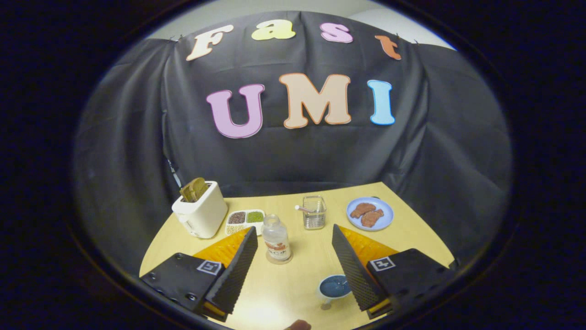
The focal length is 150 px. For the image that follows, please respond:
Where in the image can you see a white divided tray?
(238, 228)

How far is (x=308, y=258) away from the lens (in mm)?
371

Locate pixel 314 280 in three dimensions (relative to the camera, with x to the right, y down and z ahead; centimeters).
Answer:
(4.6, 33.2, 29.2)

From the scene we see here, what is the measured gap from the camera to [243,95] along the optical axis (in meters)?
0.579

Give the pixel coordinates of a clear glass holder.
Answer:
[315,213]

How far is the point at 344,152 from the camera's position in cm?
77.7

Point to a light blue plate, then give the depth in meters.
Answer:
(384,218), 0.487 meters

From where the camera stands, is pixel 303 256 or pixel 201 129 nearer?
pixel 303 256

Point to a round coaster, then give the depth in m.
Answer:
[279,260], 0.353 m

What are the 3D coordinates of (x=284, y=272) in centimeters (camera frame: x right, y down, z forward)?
(-3.5, 32.1, 32.4)

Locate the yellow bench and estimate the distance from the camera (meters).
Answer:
(302, 270), 0.327 meters

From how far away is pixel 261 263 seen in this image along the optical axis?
348 millimetres

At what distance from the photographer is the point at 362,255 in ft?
0.267

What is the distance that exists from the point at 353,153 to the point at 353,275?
2.571ft

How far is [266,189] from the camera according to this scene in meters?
0.822

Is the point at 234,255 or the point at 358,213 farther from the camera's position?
the point at 358,213

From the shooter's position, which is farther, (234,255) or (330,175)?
(330,175)

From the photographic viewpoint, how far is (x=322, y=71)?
56.7 centimetres

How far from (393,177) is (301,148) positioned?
65.2 cm

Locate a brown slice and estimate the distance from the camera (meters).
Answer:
(194,189), 0.412 meters

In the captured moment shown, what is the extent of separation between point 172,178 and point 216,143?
38.7 centimetres

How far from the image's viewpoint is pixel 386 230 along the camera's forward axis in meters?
0.438

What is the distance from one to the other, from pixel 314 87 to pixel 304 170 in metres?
0.492
